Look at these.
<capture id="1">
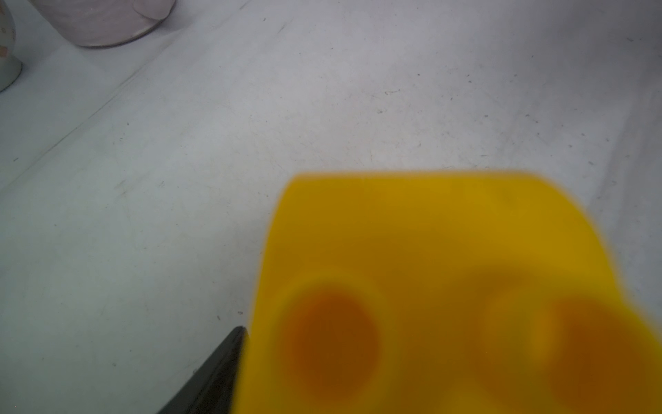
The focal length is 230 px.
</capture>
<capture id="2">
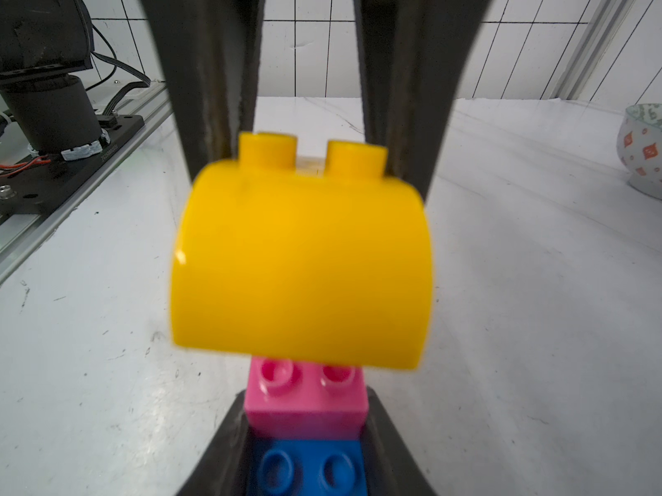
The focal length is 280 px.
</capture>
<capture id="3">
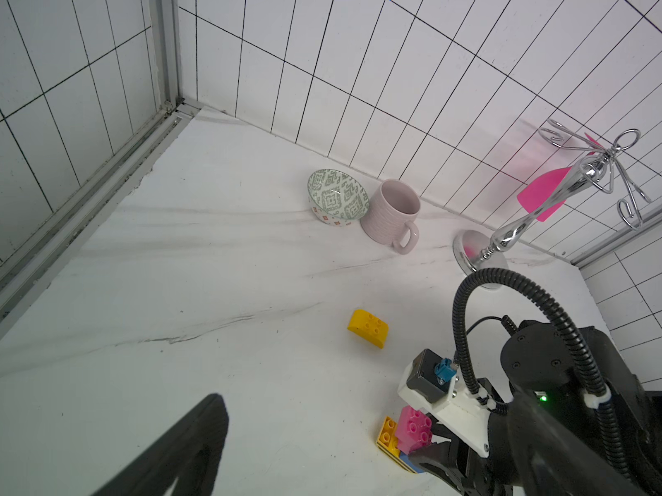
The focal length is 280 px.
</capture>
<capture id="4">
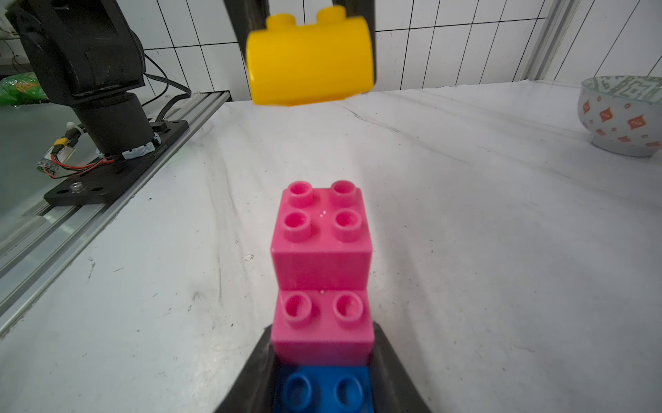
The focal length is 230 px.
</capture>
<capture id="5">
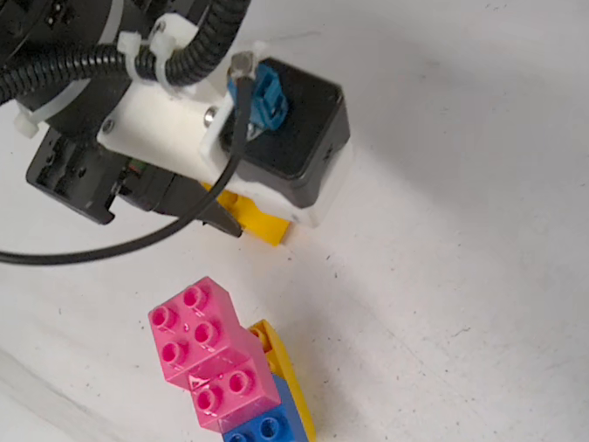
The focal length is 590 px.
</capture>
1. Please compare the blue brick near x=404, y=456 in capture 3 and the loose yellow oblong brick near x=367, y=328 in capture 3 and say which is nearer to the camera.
the blue brick
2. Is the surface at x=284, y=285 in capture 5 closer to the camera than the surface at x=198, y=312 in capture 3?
yes
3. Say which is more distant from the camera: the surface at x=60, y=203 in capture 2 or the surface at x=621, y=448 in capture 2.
the surface at x=60, y=203 in capture 2
